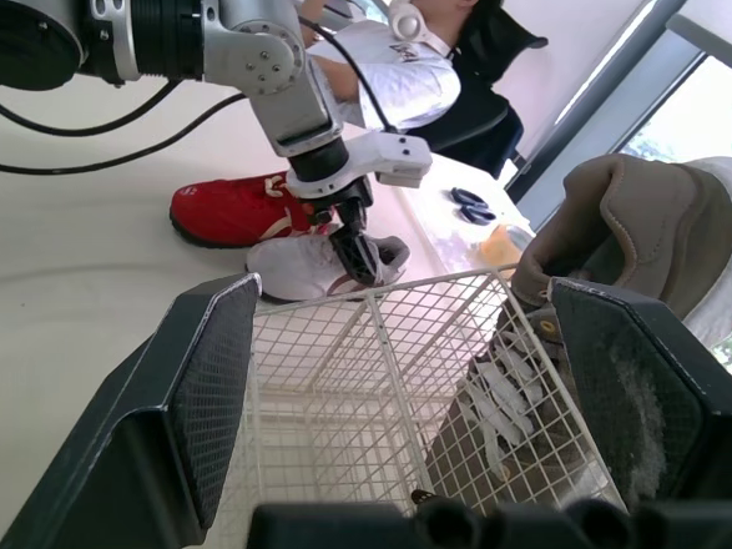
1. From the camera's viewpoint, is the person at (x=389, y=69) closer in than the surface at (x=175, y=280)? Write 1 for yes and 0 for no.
0
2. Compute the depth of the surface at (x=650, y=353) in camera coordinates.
Approximately 6.8cm.
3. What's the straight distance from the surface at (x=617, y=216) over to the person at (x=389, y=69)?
Approximately 82.5cm.
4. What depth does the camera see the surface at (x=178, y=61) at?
Approximately 28.9cm.
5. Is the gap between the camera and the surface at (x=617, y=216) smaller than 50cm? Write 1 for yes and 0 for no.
1
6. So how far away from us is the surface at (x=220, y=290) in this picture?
Approximately 8.2cm.
